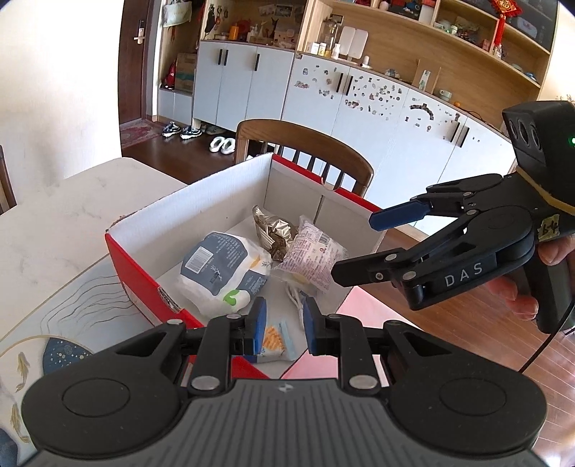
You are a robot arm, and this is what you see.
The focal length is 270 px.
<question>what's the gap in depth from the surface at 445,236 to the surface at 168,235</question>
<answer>around 16.7cm</answer>
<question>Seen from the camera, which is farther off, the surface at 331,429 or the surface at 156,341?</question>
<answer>the surface at 156,341</answer>
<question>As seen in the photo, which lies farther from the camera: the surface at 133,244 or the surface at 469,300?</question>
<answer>the surface at 469,300</answer>
